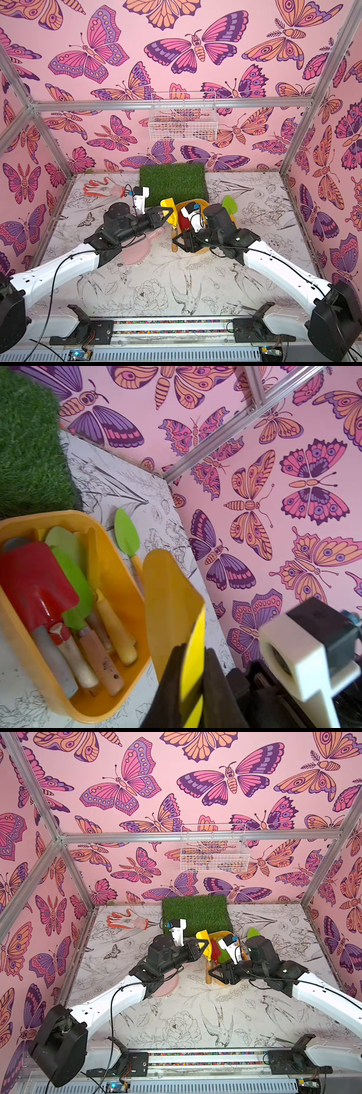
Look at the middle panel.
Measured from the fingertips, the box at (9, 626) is 22 cm away.
